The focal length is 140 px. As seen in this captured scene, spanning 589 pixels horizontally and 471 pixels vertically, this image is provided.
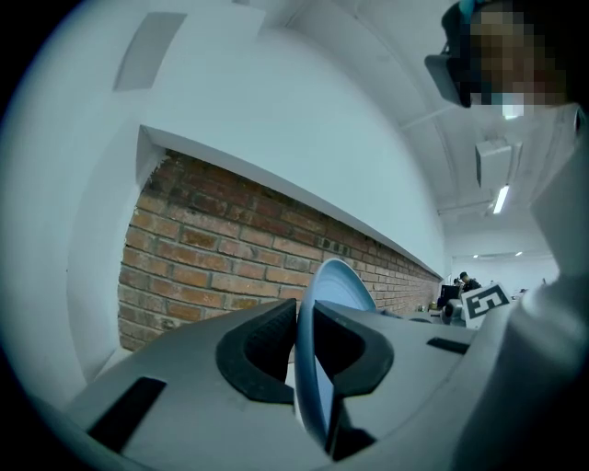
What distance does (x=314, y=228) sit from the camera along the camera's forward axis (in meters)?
0.595

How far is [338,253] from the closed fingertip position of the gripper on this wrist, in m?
0.583

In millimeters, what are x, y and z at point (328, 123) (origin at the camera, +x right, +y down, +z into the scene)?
(136, -475, 495)

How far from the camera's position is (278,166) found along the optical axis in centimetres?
36.4

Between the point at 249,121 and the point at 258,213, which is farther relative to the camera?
the point at 258,213

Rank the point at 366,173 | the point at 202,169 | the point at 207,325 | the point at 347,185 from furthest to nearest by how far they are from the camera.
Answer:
1. the point at 366,173
2. the point at 347,185
3. the point at 202,169
4. the point at 207,325

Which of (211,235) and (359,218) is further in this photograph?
(359,218)

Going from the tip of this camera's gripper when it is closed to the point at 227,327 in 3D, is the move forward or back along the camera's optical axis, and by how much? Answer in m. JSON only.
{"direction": "back", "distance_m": 0.049}

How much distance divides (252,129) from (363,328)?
1.530 ft

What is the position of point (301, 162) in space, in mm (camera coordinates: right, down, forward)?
(16, -226, 405)

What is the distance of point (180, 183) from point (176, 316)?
41.6 cm

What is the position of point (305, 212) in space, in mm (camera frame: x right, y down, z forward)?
(37, -91, 577)

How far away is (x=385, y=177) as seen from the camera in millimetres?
711

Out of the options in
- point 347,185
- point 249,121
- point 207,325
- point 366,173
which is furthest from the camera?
point 366,173

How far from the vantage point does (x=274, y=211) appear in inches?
20.03

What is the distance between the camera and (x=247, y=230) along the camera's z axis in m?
0.453

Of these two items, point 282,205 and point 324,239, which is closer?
point 282,205

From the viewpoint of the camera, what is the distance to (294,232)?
544 millimetres

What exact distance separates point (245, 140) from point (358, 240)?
0.711 m

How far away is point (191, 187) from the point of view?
1.210 ft

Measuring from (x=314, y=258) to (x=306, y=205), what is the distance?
0.226m

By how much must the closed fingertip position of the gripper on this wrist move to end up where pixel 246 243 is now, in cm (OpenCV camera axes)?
(-17.5, -2.4, 33.8)

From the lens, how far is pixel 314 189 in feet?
1.386

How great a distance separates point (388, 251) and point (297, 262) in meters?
0.807

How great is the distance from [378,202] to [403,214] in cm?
37.6

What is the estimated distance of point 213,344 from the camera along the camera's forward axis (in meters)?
0.047

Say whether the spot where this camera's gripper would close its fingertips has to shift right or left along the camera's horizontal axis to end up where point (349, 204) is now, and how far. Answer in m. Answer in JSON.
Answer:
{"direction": "right", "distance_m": 0.193}
